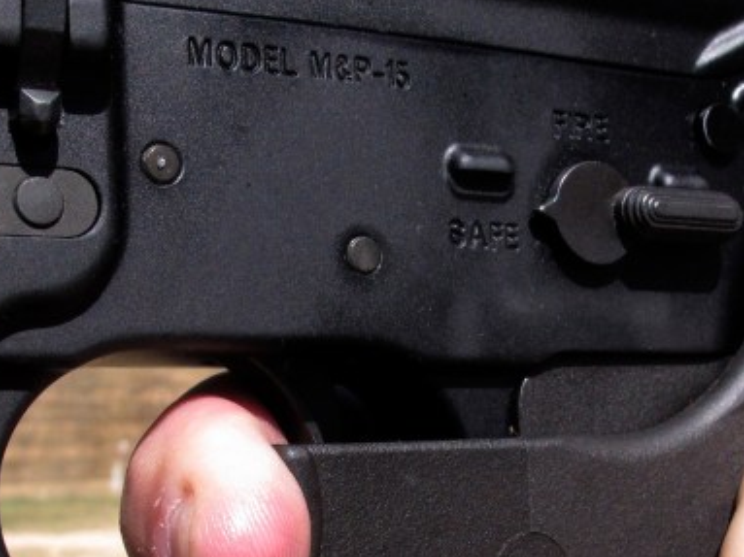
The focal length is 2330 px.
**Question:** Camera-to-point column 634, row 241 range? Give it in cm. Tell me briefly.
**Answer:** 24.2 cm.

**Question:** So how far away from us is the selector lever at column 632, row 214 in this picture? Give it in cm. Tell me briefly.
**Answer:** It's roughly 23.9 cm from the lens.

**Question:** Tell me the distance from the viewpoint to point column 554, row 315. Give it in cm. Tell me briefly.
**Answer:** 23.8 cm from the camera.

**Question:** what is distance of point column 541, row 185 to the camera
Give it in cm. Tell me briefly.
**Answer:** Maybe 23.7 cm.

